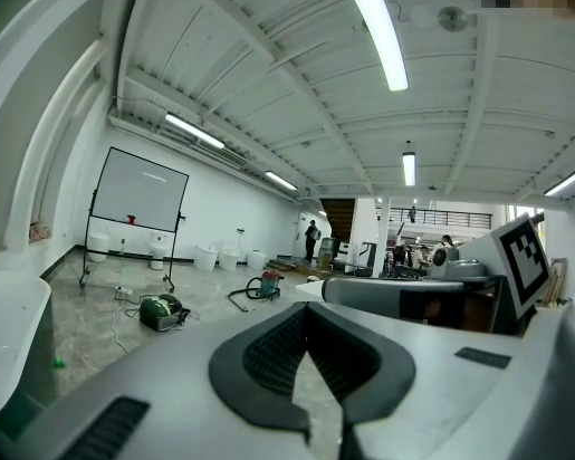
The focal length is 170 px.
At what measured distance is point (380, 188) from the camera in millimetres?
4258

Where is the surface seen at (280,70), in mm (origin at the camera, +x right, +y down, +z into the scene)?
(-115, -1684, 1372)

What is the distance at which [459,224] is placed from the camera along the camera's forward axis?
222.94 inches

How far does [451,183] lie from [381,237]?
7.229 ft

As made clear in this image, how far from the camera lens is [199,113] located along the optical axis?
235.7 cm

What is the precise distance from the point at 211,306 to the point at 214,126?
2959 millimetres

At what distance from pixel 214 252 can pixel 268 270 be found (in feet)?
6.50

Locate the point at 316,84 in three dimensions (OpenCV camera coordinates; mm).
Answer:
(318, -1798, 1640)

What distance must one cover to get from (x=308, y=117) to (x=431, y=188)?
9.805 feet

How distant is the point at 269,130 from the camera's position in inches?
113.64

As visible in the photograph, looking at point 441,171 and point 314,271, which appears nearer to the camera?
point 441,171

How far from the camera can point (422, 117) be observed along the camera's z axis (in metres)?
1.57

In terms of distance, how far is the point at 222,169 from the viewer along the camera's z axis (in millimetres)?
4162

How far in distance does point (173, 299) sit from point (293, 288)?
8.702ft

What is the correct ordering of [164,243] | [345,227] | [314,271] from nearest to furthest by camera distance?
[164,243]
[314,271]
[345,227]

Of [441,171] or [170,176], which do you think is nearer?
[170,176]

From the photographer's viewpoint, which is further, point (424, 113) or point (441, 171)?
point (441, 171)

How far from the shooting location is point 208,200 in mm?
4345

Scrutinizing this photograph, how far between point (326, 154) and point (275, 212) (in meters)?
3.31

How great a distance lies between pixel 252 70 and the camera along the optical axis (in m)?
1.59

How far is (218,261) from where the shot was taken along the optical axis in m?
4.66

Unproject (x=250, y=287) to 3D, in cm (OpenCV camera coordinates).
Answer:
(-76.0, 117.4, 336.8)

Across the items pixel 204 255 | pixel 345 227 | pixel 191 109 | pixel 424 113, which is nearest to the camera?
pixel 424 113
